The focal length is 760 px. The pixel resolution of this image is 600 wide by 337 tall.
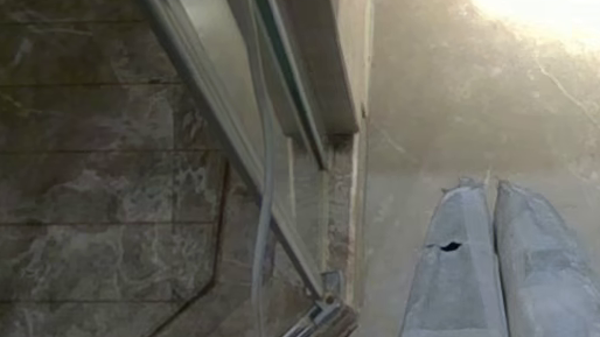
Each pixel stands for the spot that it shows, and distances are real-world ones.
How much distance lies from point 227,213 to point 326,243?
4.24 inches

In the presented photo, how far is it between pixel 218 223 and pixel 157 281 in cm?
7.7

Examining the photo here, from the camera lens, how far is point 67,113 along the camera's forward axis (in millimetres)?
795

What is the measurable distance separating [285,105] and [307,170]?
3.78 inches

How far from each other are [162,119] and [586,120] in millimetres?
416

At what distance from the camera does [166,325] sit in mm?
676

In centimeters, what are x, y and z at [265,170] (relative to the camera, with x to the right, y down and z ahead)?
(-2.0, 0.3, 46.5)

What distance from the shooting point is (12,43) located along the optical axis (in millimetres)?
842

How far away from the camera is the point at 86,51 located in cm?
82.6

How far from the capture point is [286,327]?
2.120 feet

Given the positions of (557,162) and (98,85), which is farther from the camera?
(98,85)

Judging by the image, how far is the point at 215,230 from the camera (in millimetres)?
721

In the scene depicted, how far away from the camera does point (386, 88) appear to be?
0.773 meters

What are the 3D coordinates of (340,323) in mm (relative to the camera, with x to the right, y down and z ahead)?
(34, 135, 652)

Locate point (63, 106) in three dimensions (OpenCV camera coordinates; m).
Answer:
(-0.228, -0.057, 0.799)

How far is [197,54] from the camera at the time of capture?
1.137 ft

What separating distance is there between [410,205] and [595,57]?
0.823 ft

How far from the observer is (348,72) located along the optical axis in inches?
25.00

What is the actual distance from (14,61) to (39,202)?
0.165 metres

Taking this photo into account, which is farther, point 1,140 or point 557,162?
point 1,140
